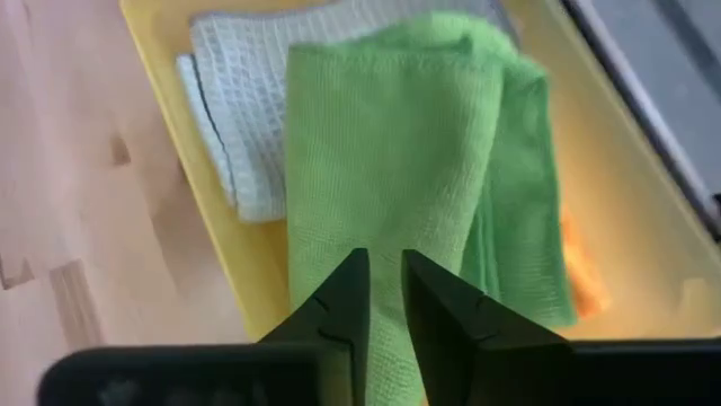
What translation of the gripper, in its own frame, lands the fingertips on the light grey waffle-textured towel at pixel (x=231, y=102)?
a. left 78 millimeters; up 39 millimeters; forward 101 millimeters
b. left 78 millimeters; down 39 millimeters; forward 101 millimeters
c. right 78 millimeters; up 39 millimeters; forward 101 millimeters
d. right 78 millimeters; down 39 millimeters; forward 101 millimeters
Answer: a
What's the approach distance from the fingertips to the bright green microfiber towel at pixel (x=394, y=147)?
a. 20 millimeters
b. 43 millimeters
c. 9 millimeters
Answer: b
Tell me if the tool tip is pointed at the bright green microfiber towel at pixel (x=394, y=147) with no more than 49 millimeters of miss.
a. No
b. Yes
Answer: b
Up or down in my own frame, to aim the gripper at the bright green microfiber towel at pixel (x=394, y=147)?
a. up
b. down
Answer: a
